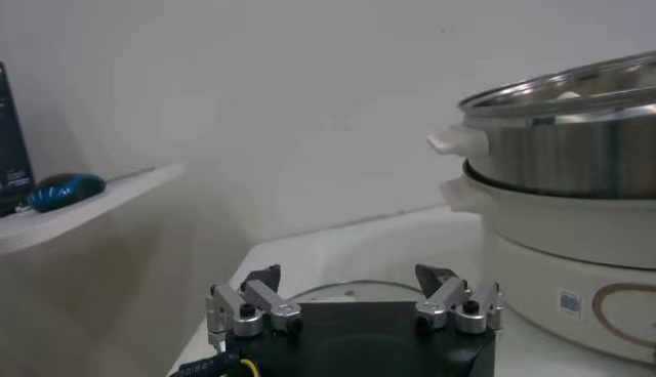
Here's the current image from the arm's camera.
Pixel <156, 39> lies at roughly 0.63 meters from the camera.
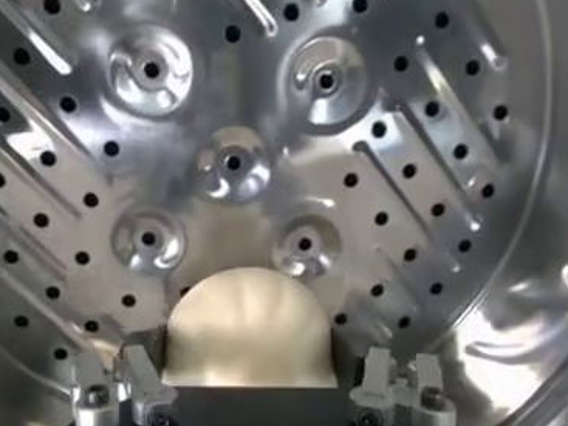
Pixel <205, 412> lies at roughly 0.15 meters from the camera.
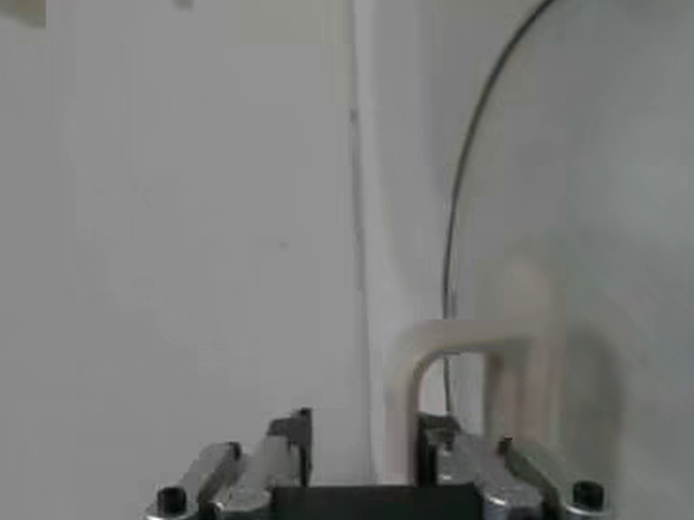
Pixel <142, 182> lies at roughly 0.52 meters from the camera.
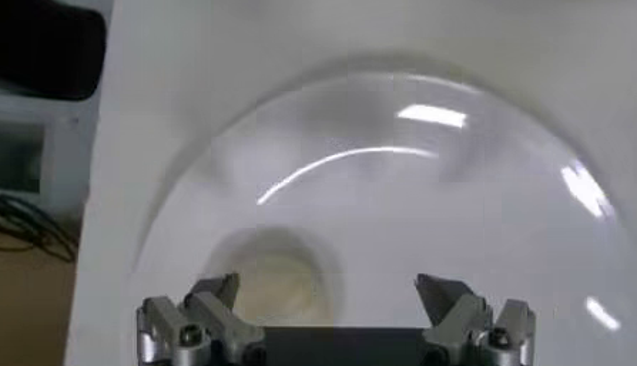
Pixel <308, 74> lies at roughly 0.32 meters from the camera.
